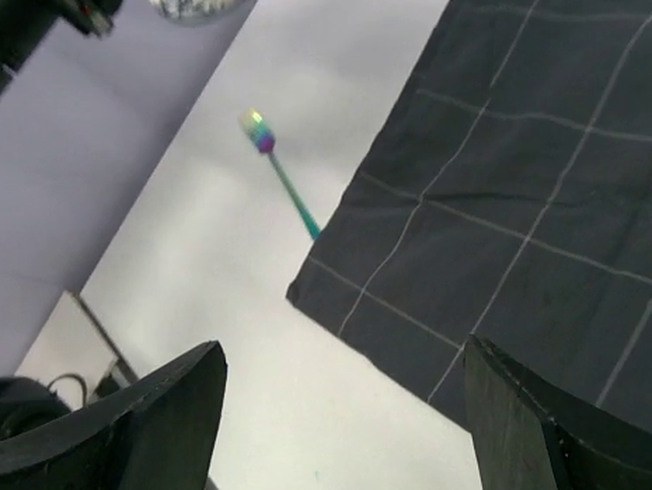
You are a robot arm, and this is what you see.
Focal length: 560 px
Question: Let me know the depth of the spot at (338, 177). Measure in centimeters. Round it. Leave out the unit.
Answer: 52

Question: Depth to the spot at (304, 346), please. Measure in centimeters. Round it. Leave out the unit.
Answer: 47

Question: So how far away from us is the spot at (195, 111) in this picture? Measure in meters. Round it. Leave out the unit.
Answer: 0.73

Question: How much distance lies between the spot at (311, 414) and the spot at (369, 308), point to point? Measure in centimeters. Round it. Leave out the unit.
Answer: 10

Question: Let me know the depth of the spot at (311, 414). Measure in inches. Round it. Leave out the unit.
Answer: 17

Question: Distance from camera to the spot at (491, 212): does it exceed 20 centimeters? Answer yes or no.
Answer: Yes.

